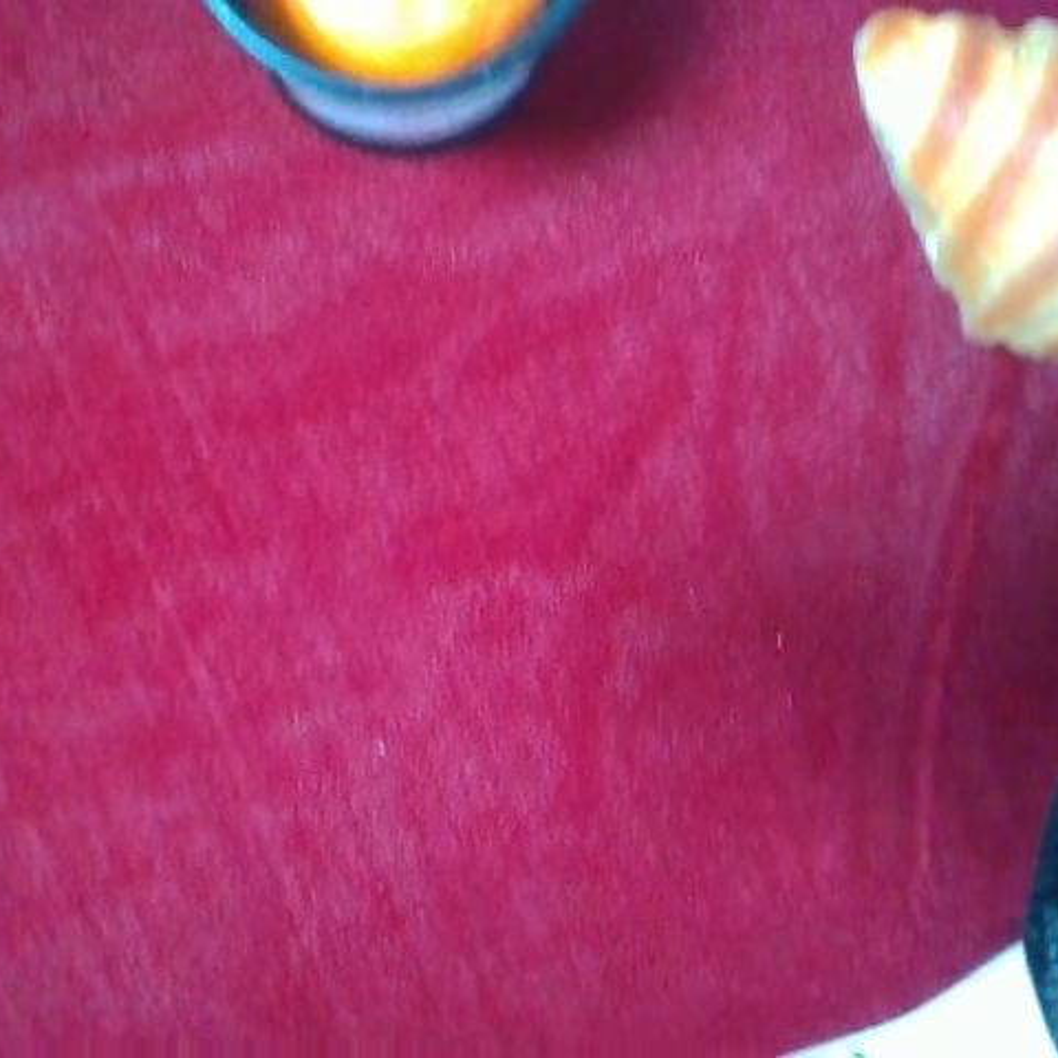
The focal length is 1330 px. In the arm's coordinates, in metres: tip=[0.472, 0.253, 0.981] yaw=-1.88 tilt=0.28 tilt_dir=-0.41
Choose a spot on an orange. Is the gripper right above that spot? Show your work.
Orange: pixel (391, 42)
Where the gripper would land: (417, 535)
Offset right in the image ≈ -0.005 m
Offset up in the image ≈ 0.120 m
Image right, in the arm's axes = (cos(yaw), sin(yaw)) = (cos(-1.88), sin(-1.88)) = (-0.304, -0.953)
Image up, in the arm's axes = (-sin(yaw), cos(yaw)) = (0.953, -0.304)
Move = offset right * image right + offset up * image up = -0.005 * (-0.304, -0.953) + 0.120 * (0.953, -0.304) = (0.116, -0.032) m
Goal = tip + move = (0.472, 0.253) + (0.116, -0.032) = (0.588, 0.221) m
Length of the move = sqrt(0.116^2 + (-0.032)^2) = 0.120 m
Lined up (within 0.02 m)? 0.120 >= 0.02, so no
